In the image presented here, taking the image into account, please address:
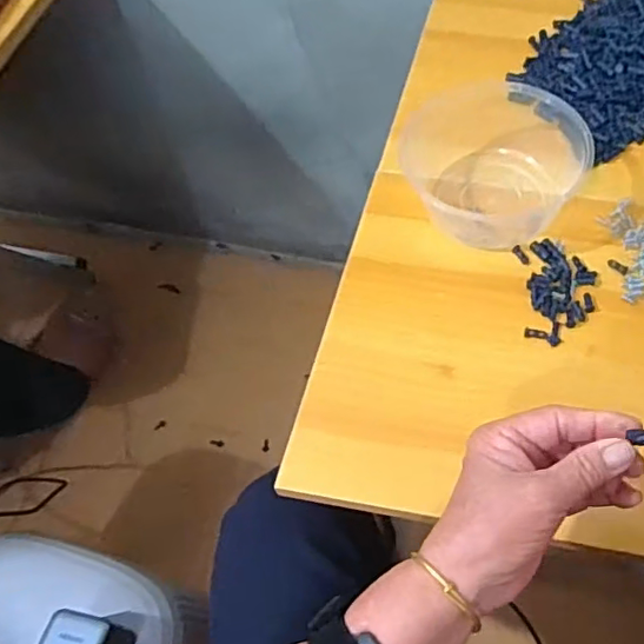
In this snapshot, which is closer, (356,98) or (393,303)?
(393,303)

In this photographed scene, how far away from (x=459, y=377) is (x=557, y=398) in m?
0.069

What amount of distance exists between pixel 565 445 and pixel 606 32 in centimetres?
47.1

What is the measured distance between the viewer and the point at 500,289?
488 mm

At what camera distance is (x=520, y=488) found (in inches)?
11.03

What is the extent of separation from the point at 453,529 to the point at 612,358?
22.4 centimetres

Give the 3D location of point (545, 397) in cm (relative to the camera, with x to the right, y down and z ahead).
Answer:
(15.6, 5.3, 43.7)

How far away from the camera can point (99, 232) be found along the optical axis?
51.23 inches

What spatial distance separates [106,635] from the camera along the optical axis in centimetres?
52.8

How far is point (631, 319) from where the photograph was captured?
457mm

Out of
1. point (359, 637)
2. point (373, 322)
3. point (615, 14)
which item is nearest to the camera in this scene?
point (359, 637)

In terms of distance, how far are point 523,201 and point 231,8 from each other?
0.471m

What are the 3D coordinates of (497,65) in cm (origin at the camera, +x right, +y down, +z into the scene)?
(16.6, -22.9, 62.9)

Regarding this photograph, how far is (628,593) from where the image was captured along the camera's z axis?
76.9cm

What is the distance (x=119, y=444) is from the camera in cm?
101.8

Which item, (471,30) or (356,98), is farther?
(356,98)

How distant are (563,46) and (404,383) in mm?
378

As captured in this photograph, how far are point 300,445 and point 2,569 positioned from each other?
34.0cm

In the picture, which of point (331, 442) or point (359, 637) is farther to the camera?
point (331, 442)

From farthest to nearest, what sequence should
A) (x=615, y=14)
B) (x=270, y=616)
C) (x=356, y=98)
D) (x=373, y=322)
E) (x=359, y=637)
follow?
1. (x=356, y=98)
2. (x=615, y=14)
3. (x=373, y=322)
4. (x=270, y=616)
5. (x=359, y=637)

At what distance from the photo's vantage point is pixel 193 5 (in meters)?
0.853

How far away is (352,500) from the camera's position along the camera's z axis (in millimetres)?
397

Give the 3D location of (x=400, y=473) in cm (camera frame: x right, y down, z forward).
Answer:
(5.1, 9.7, 40.5)
